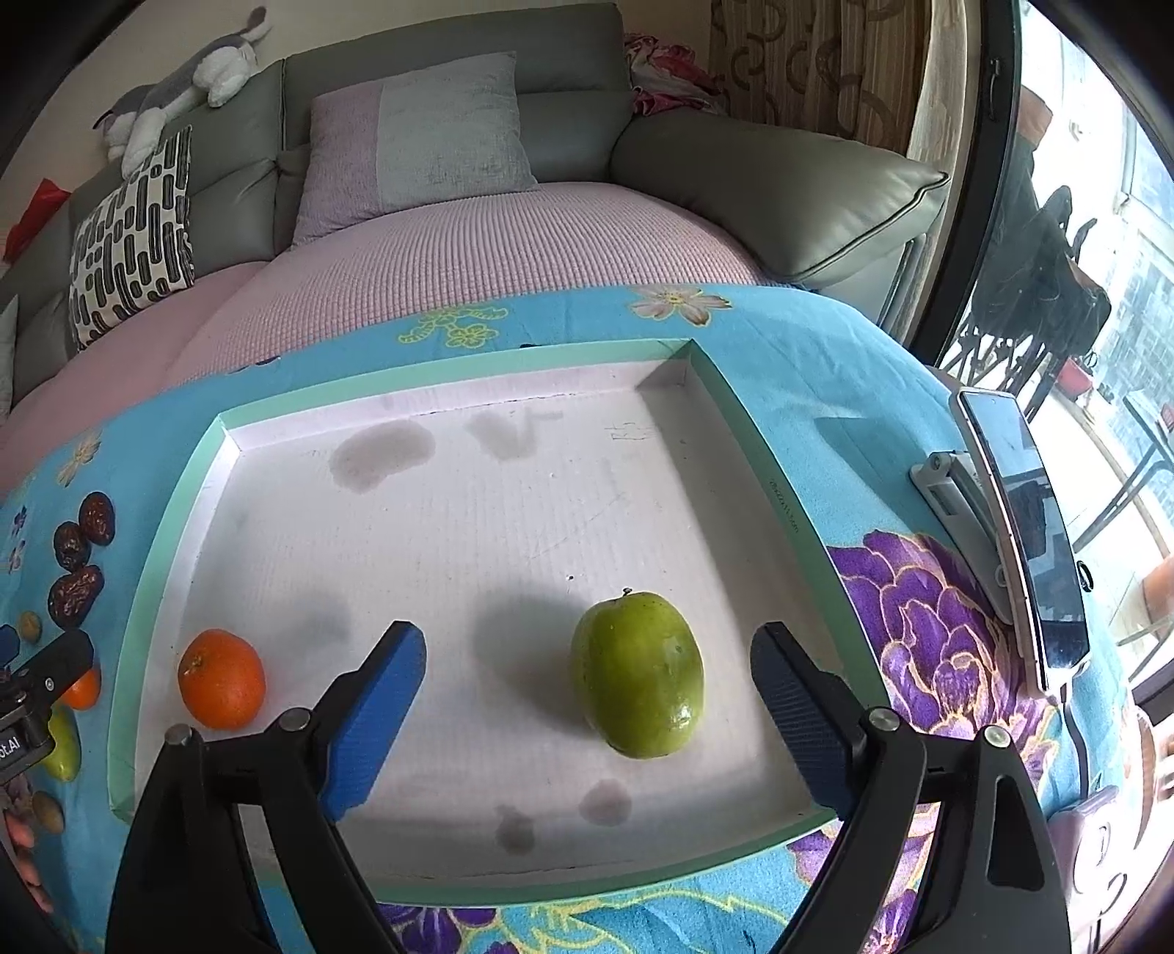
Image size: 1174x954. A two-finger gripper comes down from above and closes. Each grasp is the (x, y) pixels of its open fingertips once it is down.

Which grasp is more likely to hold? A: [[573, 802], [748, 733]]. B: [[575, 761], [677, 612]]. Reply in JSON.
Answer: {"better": "B", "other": "slips"}

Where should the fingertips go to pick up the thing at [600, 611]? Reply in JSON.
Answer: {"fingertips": [[543, 714], [708, 667]]}

